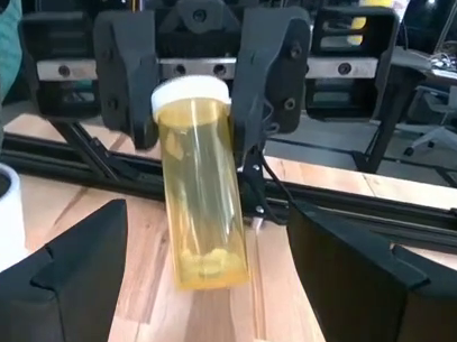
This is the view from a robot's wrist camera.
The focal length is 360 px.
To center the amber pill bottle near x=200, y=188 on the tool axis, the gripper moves 0.2 inches left and 0.2 inches up.
